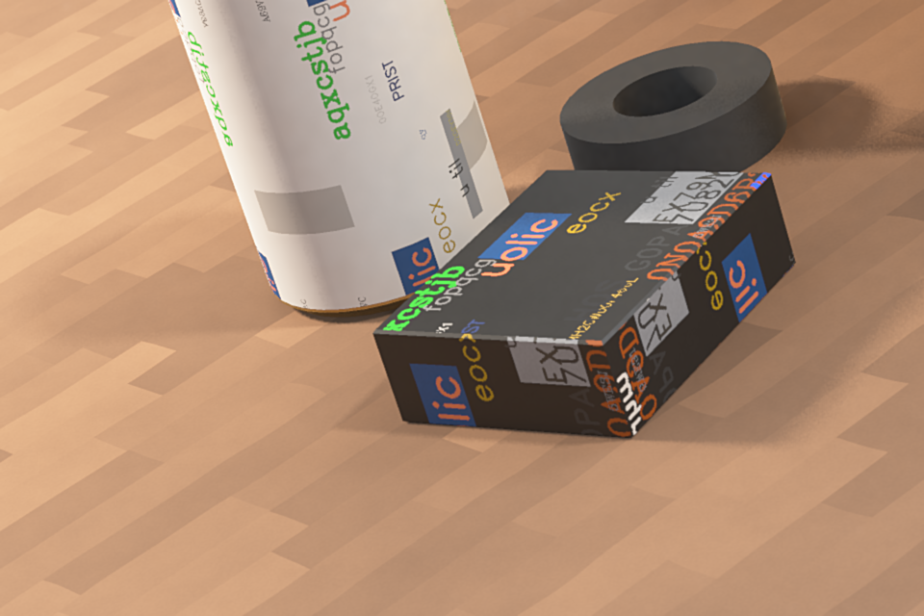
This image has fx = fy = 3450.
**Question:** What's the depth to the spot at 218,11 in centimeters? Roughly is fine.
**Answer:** 95 cm

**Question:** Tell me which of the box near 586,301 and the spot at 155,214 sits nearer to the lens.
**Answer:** the box near 586,301

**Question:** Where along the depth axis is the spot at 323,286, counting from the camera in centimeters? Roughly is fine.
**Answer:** 98 cm

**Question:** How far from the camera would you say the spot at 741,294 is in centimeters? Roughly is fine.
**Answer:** 92 cm

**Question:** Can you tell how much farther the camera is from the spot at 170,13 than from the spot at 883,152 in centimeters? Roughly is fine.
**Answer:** 28 cm

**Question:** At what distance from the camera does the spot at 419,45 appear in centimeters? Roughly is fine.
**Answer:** 96 cm

